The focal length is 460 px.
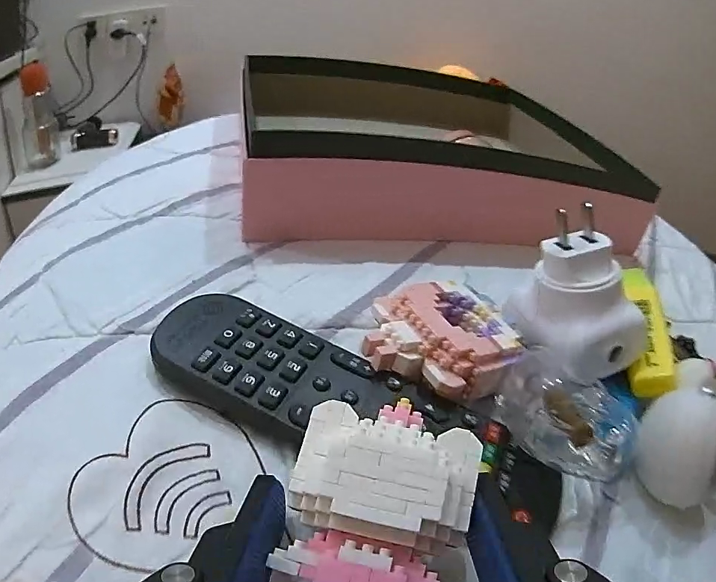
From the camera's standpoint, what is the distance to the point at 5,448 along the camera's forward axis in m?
0.115

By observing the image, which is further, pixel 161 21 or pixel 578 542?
pixel 161 21

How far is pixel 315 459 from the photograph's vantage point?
0.331 ft

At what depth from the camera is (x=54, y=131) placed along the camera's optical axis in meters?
0.910

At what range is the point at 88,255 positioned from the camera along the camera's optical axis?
203 mm

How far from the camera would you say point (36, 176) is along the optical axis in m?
0.885

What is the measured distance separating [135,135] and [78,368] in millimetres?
1188

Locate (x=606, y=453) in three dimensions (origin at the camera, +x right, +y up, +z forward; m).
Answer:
(0.079, -0.049, 0.124)

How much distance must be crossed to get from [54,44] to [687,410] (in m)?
1.473

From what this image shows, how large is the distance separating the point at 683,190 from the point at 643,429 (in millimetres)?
2400

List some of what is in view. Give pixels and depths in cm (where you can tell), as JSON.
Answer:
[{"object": "black remote", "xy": [261, 366], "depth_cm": 14.9}, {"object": "clear bottle", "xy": [566, 419]}, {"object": "white plug adapter", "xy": [576, 313], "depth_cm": 16.5}, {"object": "white plush", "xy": [698, 431], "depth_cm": 12.1}, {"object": "pink box", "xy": [424, 204], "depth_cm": 24.6}, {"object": "yellow highlighter", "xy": [657, 333], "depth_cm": 17.9}]

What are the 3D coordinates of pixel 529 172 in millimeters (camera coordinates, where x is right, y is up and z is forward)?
(97, 71, 249)

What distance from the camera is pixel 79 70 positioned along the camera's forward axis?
1022 millimetres

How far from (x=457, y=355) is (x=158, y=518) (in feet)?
0.356

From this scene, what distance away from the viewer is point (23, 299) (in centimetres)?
17.3

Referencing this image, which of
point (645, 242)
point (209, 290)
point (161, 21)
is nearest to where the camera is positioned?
point (209, 290)

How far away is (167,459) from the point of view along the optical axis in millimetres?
125

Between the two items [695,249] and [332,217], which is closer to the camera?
[332,217]
